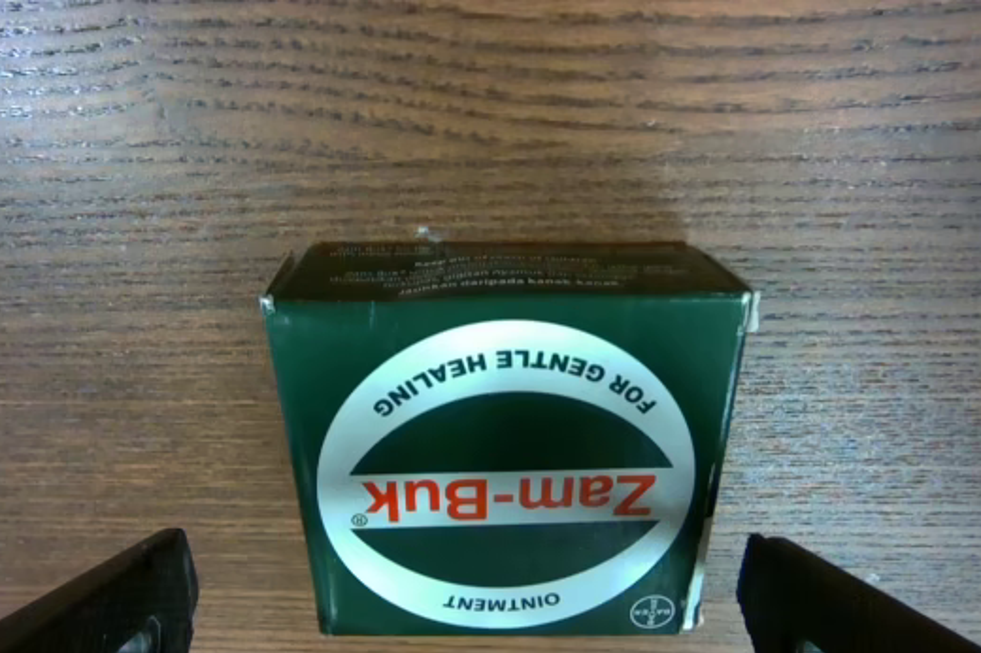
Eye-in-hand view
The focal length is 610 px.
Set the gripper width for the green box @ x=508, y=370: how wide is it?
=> About 6.3 centimetres.
